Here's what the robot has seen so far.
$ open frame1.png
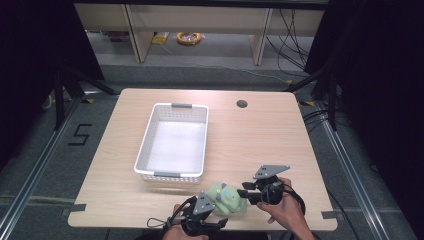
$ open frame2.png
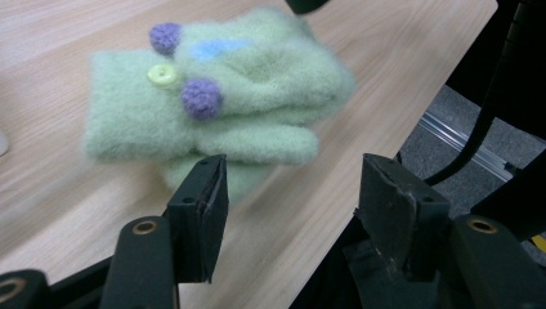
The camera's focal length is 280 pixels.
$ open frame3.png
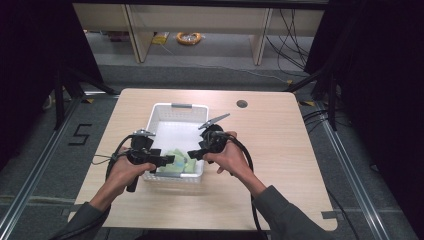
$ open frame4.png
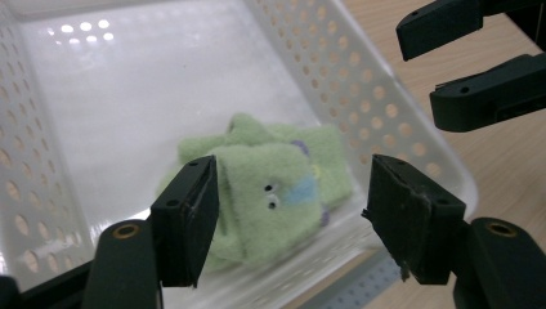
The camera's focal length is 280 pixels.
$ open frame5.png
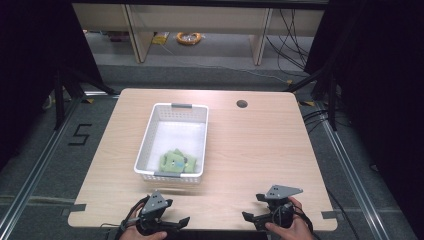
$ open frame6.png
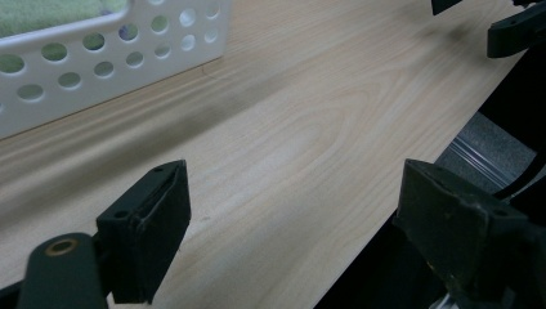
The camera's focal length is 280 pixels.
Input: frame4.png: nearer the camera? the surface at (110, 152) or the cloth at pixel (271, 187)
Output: cloth at pixel (271, 187)
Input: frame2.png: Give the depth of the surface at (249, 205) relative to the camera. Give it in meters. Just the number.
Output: 0.14
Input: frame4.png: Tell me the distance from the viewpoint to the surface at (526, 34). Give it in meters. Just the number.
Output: 0.41
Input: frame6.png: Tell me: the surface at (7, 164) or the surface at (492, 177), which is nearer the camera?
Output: surface at (7, 164)
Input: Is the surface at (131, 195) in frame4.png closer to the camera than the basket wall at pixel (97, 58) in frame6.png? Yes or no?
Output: No
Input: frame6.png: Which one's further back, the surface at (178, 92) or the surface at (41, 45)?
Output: surface at (178, 92)
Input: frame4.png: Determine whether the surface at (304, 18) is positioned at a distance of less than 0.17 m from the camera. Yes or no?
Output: No
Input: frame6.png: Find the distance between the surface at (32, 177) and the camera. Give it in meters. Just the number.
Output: 0.12
